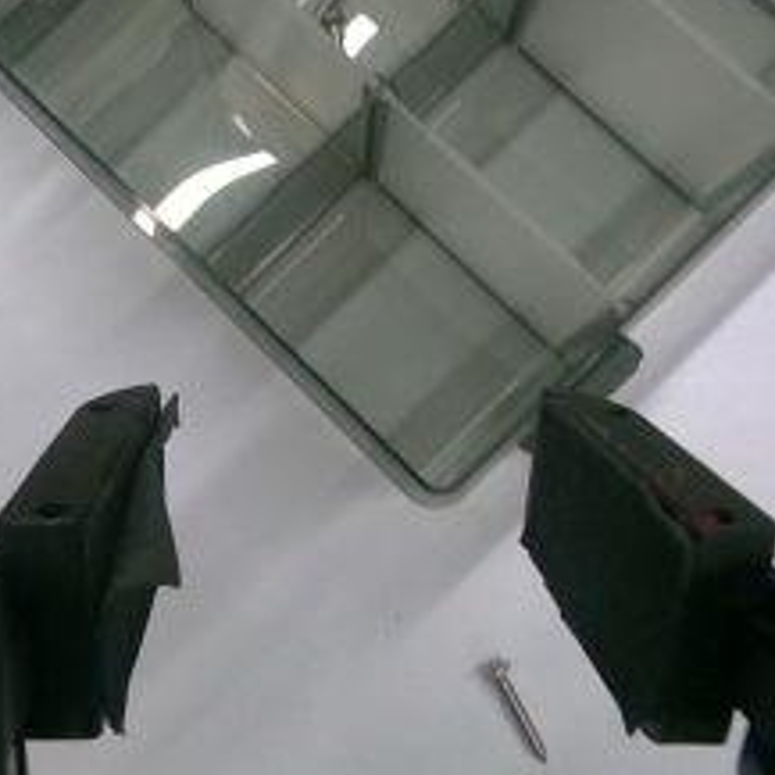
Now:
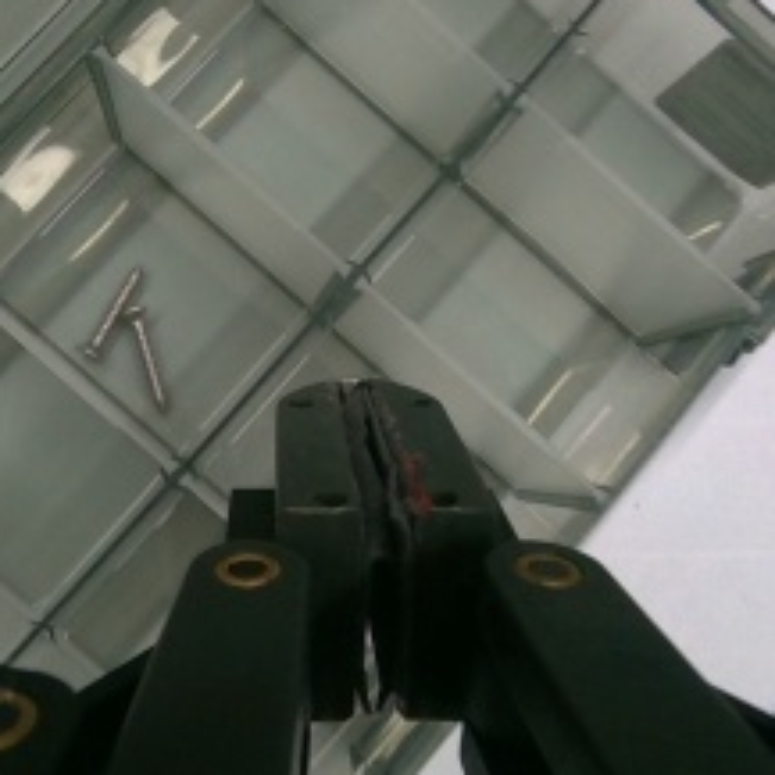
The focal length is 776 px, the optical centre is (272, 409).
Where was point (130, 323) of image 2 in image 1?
[328, 26]
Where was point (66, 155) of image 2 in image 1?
out of view
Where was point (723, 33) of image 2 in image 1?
out of view
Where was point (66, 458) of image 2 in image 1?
[259, 157]
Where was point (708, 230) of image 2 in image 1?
out of view
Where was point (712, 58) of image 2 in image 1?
out of view
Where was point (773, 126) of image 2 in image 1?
out of view
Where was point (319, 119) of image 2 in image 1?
out of view
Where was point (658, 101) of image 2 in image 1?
out of view
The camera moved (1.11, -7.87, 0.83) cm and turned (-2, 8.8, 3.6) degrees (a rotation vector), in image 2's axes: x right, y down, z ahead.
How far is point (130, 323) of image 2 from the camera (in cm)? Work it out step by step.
Match in image 1: (328, 26)
Lens distortion: small
Without the rotation = (328, 26) rotated by (2, -8.8, -3.6) degrees = (183, -9)
Parallax in y = -9 - 323 = -332 px
Pixels from centre = -9 - 409 = -418 px
Depth = (focal length × move down - pixels from centre × move ahead) / parallax = (776 × (-7.87) - (-418) × 0.83) / (-332) = (-6107.12 - (-346.94)) / (-332) = -5760.18 / (-332) = 17.3 cm
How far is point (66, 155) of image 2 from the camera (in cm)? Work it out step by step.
Match in image 1: out of view, so can't triangulate
Depth ≈ 17.9 cm
